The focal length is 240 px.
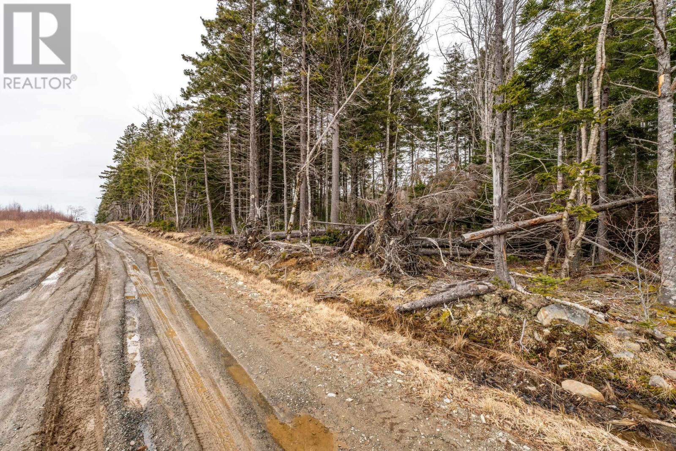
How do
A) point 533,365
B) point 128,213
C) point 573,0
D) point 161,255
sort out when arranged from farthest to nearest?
1. point 128,213
2. point 161,255
3. point 573,0
4. point 533,365

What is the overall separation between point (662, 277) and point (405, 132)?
1268cm

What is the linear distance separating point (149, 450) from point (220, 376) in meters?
0.98

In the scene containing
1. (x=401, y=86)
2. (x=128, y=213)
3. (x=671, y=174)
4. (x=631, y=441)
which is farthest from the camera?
(x=128, y=213)

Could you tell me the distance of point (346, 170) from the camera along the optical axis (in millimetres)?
22609

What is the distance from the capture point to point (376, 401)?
8.85 feet

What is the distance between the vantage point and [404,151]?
65.6 feet

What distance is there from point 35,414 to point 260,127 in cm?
1980

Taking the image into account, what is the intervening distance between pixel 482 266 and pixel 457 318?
4.72 m

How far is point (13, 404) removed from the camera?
2.40 meters

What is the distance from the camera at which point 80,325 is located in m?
4.09

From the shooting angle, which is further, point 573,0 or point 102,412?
point 573,0

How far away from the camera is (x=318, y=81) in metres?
12.3

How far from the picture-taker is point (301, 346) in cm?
380

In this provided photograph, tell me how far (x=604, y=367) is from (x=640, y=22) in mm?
11799

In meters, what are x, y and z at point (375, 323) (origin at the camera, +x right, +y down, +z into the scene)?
(0.71, 1.86, 4.59)

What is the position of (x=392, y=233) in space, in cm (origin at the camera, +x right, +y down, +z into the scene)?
(171, 24, 763)

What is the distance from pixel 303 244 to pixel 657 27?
1005 centimetres

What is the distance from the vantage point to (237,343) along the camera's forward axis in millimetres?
3793

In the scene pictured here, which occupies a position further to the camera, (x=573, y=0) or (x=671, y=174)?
(x=573, y=0)

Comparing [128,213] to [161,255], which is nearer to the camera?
[161,255]

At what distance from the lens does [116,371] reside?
2.96 m

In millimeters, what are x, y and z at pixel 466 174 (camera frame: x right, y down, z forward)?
(4875, -1921, 9164)
